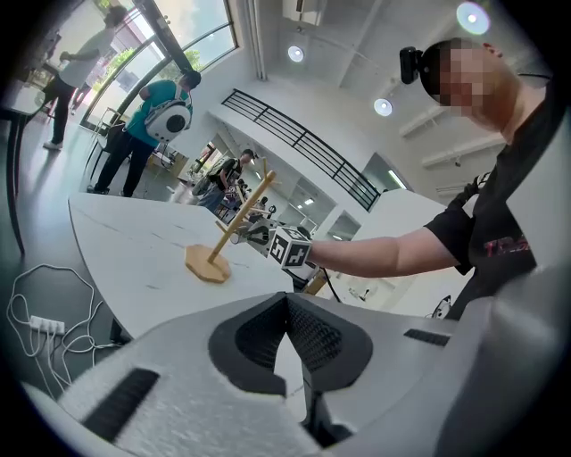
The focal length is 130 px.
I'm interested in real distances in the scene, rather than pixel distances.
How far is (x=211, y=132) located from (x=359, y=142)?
4.753 metres

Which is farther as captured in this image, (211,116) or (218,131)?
(218,131)

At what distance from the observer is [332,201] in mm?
3733

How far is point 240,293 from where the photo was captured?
0.371m

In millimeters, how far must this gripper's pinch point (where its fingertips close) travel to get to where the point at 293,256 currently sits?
174

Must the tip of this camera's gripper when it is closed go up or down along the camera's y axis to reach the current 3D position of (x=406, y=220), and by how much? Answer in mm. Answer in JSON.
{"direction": "up", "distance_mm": 181}

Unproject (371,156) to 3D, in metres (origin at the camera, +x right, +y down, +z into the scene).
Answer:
(2.619, -2.127, 3.434)

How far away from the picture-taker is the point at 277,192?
15.894 feet

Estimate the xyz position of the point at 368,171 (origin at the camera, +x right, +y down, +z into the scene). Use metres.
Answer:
(2.570, -1.685, 3.611)

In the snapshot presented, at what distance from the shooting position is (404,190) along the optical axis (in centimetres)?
266.7

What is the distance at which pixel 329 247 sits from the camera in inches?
12.72

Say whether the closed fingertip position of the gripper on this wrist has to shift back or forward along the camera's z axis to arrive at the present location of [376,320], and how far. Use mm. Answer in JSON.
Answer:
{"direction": "back", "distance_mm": 51}

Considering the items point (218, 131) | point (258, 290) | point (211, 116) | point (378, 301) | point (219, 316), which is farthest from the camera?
point (218, 131)

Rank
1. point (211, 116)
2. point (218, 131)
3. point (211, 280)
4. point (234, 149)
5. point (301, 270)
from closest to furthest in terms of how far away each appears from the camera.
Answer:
point (211, 280)
point (301, 270)
point (211, 116)
point (218, 131)
point (234, 149)

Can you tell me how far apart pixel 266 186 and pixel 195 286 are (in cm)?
31.5

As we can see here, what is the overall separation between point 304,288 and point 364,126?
485.4 cm

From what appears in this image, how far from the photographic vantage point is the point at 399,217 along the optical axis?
2.392 metres

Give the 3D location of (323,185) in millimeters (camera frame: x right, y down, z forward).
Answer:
(1052, -1147, 3586)

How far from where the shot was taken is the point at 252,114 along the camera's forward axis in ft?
10.801

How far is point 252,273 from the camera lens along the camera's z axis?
528mm

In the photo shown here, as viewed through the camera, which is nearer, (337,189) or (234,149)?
(337,189)

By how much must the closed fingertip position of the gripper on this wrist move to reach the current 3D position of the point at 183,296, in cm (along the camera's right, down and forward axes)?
(-21.9, 9.3, 11.1)

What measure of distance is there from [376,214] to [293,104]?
3978 mm

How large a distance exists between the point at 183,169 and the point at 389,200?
6197 millimetres

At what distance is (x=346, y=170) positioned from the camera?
3.531 m

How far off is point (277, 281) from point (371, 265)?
455mm

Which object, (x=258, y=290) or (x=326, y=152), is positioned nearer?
(x=258, y=290)
